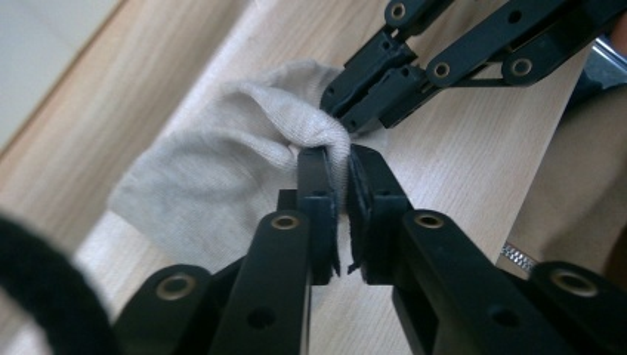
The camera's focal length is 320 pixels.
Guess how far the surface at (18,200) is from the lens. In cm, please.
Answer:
12.7
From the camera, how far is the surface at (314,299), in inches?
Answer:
5.6
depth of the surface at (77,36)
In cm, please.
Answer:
12.6
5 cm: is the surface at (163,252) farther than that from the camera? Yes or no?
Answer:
yes
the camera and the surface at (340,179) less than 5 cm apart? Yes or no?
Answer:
no
